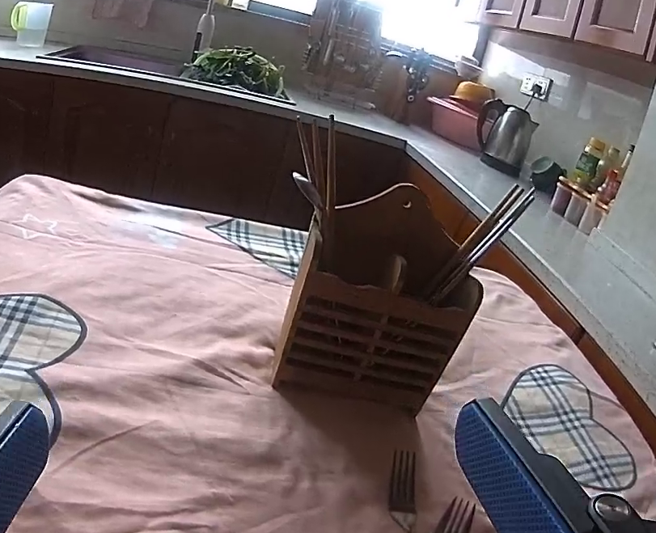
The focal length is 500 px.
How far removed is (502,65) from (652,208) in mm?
1285

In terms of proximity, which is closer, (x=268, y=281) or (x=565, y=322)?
(x=268, y=281)

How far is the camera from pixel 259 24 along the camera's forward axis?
68.98 inches

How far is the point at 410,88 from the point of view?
1.80 meters

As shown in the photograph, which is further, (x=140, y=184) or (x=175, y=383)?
(x=140, y=184)

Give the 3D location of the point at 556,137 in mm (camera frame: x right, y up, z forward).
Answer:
(822, 442, 1603)

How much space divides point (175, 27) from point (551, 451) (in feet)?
5.95

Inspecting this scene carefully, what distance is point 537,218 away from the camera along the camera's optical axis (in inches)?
44.86

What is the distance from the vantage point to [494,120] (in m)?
1.62

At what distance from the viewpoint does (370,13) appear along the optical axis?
66.13 inches

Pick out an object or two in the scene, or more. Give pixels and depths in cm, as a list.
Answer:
- pink cloth-covered table (141, 375): 37.1 cm
- wooden utensil holder (371, 332): 40.9 cm

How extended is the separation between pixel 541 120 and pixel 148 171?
4.578ft

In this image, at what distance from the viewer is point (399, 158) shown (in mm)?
1509

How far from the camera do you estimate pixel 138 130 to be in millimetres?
1334

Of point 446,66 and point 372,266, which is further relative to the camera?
point 446,66

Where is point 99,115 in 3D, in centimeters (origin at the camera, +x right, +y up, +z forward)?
(-64.6, 44.0, 128.4)

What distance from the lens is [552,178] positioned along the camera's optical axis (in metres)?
1.50

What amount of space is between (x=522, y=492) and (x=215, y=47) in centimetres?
192.2
